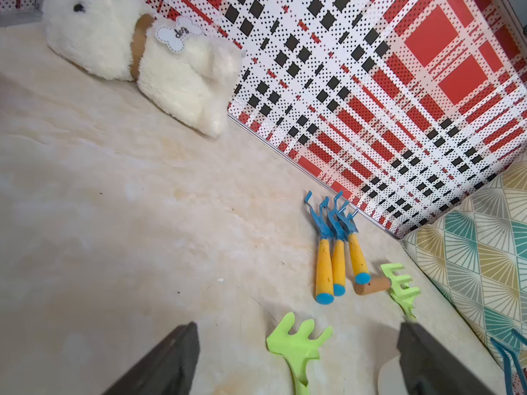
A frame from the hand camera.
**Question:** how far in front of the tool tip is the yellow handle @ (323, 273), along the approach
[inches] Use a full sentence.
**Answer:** The forward offset of the yellow handle @ (323, 273) from the gripper's fingertips along the tool axis is 8.3 in.

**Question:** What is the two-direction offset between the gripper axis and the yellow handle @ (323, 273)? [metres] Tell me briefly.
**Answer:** You'd move 0.039 m to the right and 0.168 m down.

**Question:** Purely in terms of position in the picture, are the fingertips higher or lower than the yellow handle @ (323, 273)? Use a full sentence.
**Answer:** The fingertips are lower in the picture.

